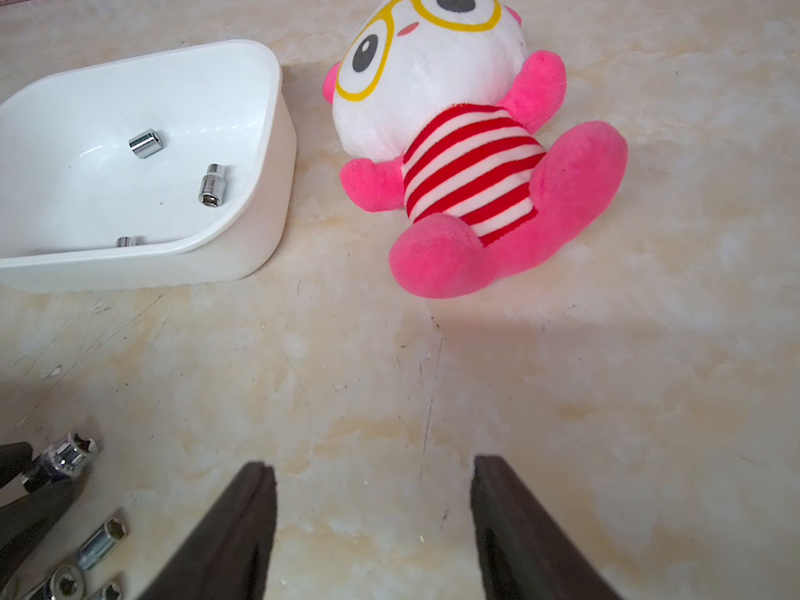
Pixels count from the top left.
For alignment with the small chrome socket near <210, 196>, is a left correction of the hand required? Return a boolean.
true
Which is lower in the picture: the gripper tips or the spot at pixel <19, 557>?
the spot at pixel <19, 557>
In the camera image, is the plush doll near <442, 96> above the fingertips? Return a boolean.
true
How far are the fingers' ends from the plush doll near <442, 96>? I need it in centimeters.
about 17.8 cm
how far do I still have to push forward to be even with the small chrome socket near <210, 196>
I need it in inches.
about 9.1 in
